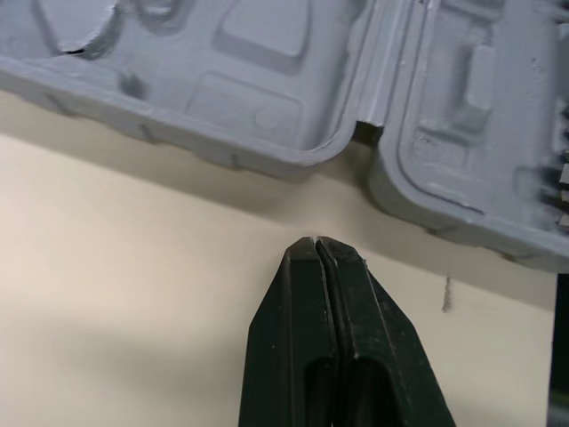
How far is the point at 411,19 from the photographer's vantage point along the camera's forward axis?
0.11 meters

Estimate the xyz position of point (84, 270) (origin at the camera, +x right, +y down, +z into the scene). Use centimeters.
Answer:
(-5.8, 1.6, 9.9)

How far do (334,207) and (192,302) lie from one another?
51 mm

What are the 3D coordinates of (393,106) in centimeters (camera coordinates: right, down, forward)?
(3.1, -3.2, 10.1)

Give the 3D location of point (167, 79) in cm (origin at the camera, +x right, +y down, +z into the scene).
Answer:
(-3.7, -4.2, 10.6)

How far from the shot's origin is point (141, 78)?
10.5 centimetres

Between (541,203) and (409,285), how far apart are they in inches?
2.00

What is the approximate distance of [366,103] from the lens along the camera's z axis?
0.329 feet

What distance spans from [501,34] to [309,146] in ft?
0.27

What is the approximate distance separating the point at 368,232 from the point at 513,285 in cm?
5.0

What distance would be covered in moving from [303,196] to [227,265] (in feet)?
0.10

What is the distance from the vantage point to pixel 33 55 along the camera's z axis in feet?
0.33

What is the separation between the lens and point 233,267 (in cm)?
10.3

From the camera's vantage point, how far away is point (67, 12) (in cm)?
10.5

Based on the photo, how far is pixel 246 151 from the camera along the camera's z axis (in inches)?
3.45

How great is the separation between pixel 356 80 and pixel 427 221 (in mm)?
46

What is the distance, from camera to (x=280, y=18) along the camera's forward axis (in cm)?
11.4

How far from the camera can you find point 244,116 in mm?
107
